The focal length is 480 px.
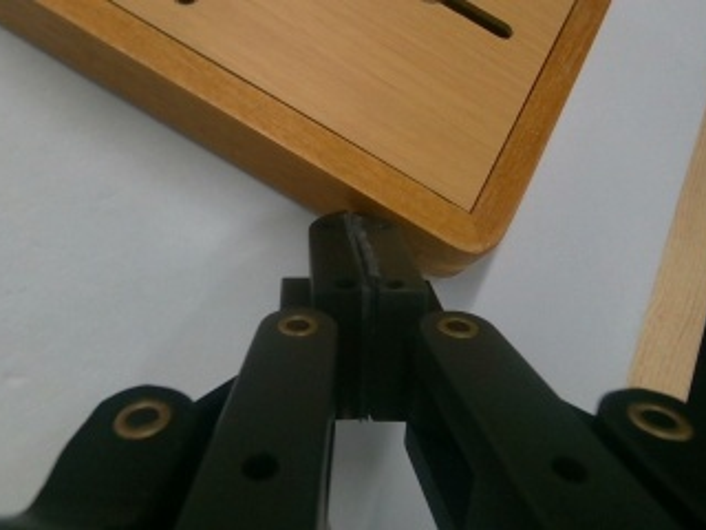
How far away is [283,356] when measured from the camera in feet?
0.21

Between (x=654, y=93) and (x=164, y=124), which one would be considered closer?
(x=164, y=124)

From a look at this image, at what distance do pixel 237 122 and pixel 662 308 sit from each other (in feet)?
0.39

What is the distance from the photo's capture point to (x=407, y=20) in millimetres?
110

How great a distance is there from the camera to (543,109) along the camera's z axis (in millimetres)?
112

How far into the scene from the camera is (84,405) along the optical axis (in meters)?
0.09

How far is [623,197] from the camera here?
0.14 metres

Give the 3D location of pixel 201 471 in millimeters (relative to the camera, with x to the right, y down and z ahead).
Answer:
(-15, 21, 47)

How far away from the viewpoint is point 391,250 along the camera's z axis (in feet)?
0.28

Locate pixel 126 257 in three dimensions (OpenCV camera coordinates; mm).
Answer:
(-51, -2, 103)

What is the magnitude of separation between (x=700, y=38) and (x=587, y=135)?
0.224 feet

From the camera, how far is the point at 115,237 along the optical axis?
0.10 meters

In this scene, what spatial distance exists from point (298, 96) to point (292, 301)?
44 millimetres

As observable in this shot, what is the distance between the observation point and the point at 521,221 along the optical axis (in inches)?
5.05

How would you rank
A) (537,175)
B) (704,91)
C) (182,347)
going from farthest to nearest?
(704,91) → (537,175) → (182,347)

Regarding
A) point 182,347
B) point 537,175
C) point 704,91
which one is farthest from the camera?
point 704,91

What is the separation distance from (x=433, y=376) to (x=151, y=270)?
0.07m

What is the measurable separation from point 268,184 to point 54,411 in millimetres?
67

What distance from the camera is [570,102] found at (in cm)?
14.5

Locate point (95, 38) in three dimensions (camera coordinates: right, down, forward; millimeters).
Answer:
(-53, -47, 94)

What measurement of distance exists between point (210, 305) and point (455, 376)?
2.40 inches

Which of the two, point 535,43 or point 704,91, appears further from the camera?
point 704,91
